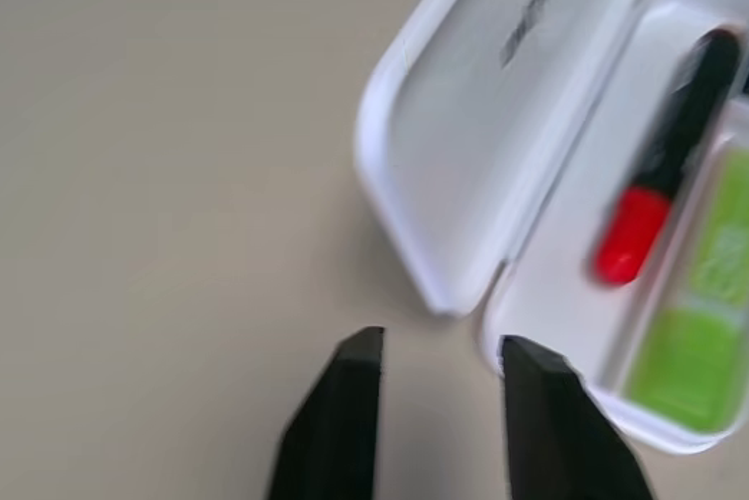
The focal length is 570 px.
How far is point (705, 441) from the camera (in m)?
0.178
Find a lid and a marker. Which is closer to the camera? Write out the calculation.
Lid: pixel (479, 96), depth ≈ 16.9 cm
Marker: pixel (712, 65), depth ≈ 22.2 cm
Depths: 16.9 < 22.2
Closer to the camera: lid
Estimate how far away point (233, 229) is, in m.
0.221
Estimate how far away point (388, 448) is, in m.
0.187
